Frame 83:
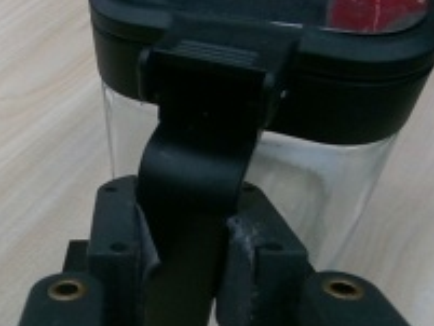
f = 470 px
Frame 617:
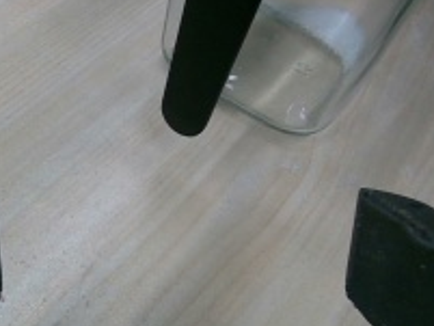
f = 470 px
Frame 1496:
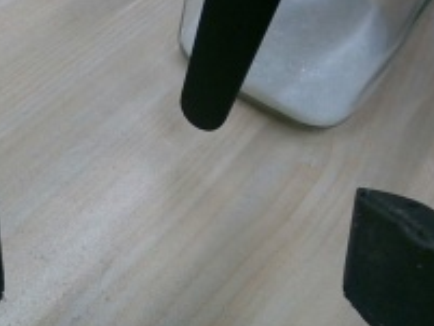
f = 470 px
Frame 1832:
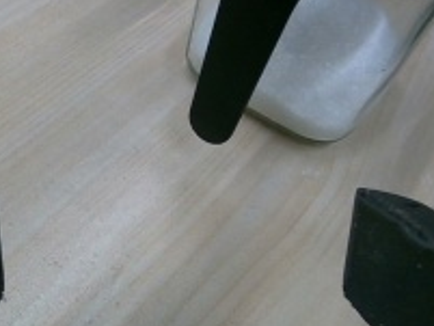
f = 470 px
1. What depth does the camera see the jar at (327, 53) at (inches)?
around 6.0 inches
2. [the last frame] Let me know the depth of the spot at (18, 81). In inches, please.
around 6.7 inches
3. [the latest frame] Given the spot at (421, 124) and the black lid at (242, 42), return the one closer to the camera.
the black lid at (242, 42)
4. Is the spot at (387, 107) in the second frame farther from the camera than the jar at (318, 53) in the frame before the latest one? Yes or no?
yes
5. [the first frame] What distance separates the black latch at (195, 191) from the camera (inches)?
around 3.0 inches
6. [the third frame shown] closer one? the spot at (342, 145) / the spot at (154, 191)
the spot at (154, 191)
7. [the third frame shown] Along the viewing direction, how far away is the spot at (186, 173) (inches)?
around 6.2 inches
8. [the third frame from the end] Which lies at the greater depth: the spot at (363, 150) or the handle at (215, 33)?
the spot at (363, 150)
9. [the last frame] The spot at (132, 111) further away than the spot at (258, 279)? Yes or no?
yes
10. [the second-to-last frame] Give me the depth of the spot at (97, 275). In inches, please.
around 5.1 inches
